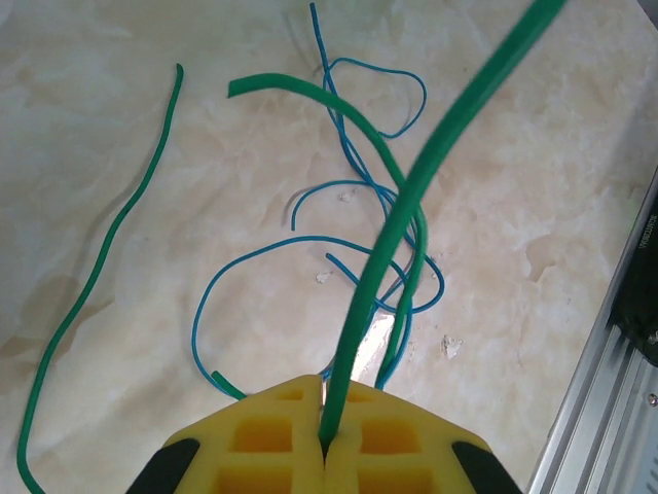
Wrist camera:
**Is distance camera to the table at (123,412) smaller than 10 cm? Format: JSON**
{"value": false}

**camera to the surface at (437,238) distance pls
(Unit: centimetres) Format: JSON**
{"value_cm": 26.4}

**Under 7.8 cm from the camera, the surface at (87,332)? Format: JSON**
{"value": false}

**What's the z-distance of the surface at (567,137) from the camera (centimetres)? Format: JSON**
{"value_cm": 34.0}

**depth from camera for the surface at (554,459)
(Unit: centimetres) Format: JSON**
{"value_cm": 27.1}

